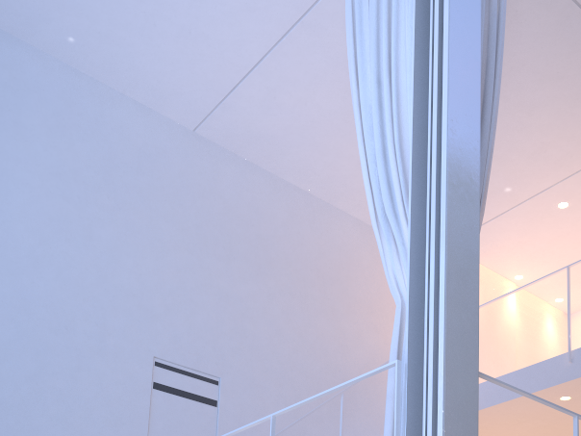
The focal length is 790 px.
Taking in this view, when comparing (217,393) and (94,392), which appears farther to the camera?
(217,393)

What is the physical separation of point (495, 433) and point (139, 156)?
2569mm

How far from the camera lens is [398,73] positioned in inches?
128

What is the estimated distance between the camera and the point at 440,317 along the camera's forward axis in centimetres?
237

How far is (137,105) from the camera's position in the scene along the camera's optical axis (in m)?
4.52

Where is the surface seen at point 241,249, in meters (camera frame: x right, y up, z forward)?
(-0.26, -0.16, 4.55)

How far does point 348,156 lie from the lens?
476cm

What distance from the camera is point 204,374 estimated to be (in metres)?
4.07

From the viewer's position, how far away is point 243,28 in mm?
4112

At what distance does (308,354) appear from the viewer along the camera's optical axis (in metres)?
4.53

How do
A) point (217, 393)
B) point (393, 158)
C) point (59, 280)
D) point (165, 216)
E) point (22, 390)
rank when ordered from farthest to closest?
point (165, 216)
point (217, 393)
point (59, 280)
point (22, 390)
point (393, 158)

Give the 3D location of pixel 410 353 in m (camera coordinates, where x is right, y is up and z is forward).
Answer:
(0.36, -0.37, 2.43)

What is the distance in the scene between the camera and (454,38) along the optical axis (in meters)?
2.87

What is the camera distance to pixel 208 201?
4546 millimetres

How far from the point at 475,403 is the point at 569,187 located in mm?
2818

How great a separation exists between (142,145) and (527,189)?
211 cm

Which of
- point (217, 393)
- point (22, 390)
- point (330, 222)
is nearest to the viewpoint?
point (22, 390)

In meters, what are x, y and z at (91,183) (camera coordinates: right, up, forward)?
(-0.92, 0.13, 4.15)

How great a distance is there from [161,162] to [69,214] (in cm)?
63

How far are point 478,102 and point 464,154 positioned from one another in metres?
0.22

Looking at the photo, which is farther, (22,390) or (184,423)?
(184,423)

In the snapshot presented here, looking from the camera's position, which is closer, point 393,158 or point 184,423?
point 393,158

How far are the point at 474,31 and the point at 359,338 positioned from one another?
2233mm
